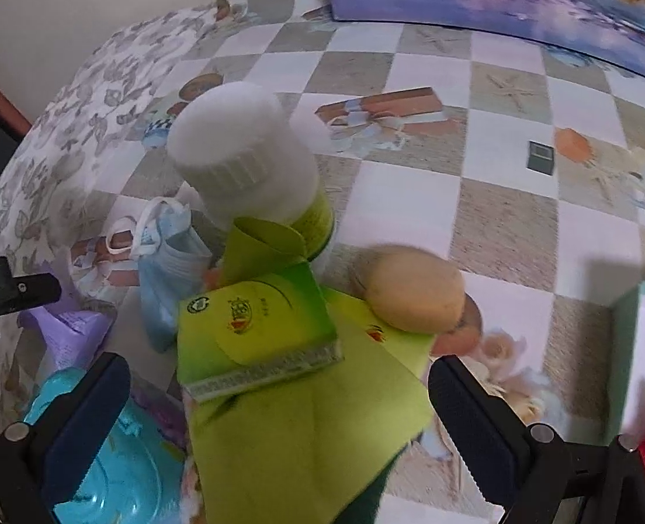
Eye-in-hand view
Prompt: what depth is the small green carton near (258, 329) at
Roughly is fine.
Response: 13 centimeters

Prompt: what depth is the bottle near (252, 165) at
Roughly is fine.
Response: 12 centimeters

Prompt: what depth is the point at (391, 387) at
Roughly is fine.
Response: 14 centimeters

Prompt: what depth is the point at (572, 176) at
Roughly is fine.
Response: 19 centimeters

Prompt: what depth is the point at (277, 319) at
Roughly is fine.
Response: 14 centimeters

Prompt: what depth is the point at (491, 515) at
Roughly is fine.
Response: 13 centimeters

